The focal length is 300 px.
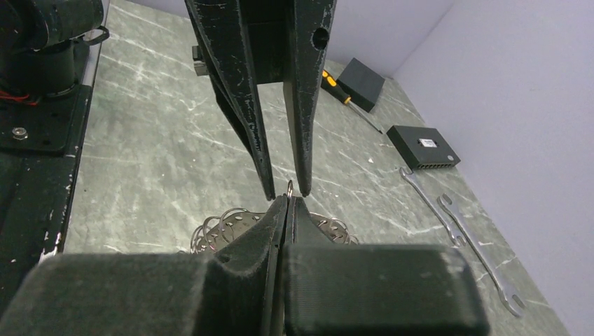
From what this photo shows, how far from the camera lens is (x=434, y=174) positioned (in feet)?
2.076

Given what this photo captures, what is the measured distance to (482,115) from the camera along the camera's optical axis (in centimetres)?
66.5

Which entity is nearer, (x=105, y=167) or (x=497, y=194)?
(x=105, y=167)

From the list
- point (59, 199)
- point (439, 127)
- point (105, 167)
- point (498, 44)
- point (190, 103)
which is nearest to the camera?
point (59, 199)

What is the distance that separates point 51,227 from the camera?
0.267m

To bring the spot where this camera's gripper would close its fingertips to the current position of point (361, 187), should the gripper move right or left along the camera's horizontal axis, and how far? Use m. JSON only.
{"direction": "right", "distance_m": 0.103}

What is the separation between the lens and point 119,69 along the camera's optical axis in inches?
16.63

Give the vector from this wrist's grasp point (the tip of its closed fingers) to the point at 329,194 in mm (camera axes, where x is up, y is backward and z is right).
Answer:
(-24, -306, 46)

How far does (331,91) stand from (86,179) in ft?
1.542

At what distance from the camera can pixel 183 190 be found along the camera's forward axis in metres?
0.351

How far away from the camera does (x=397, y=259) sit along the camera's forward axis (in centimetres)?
3.3

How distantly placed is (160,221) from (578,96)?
686 millimetres

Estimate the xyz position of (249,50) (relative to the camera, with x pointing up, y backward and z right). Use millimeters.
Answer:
(53, -138, -24)

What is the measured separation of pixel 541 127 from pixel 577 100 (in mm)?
66

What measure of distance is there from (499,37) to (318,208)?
568 mm

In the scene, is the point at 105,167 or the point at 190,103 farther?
the point at 190,103

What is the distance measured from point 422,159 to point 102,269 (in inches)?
24.63

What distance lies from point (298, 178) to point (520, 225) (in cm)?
60.9

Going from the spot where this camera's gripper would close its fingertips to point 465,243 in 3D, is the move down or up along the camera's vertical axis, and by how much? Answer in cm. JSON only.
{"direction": "down", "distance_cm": 11.6}

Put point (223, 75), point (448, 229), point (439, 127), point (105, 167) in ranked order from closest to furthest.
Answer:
point (223, 75), point (105, 167), point (448, 229), point (439, 127)

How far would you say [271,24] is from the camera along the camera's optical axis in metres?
0.152

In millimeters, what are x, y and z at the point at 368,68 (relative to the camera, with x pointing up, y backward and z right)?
(248, -766, 166)

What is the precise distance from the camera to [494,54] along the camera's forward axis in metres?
0.651

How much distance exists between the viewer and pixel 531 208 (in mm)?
572

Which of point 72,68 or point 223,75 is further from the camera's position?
point 72,68

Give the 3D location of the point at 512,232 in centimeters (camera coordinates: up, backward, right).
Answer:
(-13.0, -59.6, 41.6)

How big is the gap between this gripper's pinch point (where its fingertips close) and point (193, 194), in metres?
0.237
